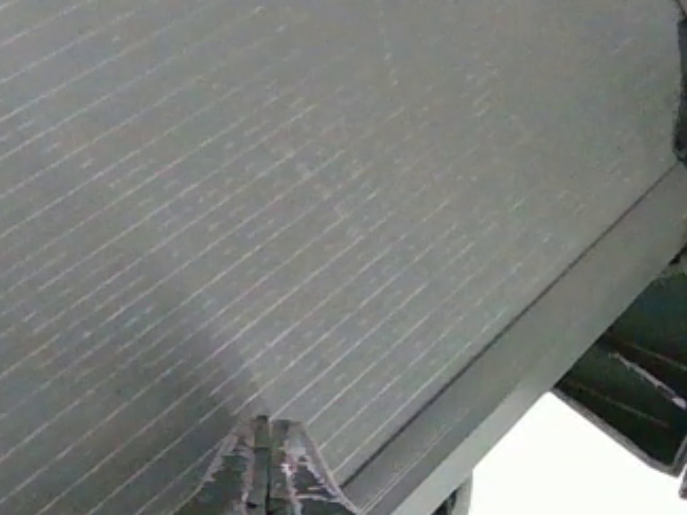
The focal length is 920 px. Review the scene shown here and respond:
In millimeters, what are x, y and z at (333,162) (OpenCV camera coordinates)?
(-2, -18, 178)

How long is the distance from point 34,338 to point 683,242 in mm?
171

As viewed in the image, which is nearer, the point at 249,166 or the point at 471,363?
the point at 249,166

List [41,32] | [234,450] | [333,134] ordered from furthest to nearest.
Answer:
[333,134] → [41,32] → [234,450]

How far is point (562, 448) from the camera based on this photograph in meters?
0.320

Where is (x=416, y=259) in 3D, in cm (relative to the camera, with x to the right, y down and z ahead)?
(1.4, 0.1, 18.5)

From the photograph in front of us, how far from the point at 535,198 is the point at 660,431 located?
0.328 feet

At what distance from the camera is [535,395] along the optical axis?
19.5 cm

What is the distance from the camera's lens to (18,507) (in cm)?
13.0

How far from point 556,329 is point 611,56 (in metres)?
0.072

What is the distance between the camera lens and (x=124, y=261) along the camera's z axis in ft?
0.485

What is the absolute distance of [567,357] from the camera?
8.00 inches

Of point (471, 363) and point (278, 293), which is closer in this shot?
point (278, 293)

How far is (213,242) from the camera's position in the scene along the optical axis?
0.159 metres

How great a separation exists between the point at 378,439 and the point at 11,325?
7.0 centimetres

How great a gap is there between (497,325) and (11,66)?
0.108m

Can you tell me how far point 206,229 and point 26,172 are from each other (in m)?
0.032

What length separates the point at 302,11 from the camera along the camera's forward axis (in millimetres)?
181

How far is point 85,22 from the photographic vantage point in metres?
0.154

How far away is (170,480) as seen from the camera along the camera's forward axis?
14.4 centimetres

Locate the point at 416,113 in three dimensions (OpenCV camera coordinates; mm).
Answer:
(15, -29, 193)

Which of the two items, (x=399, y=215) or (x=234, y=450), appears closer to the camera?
(x=234, y=450)

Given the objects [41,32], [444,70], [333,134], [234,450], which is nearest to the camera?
[234,450]
